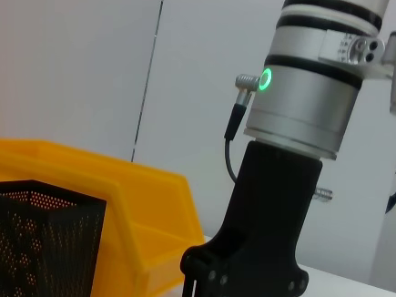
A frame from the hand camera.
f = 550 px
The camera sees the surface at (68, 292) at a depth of 38 cm.
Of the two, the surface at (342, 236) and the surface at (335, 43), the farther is the surface at (342, 236).
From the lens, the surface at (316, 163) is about 32 cm away.
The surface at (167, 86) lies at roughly 90 cm from the camera.
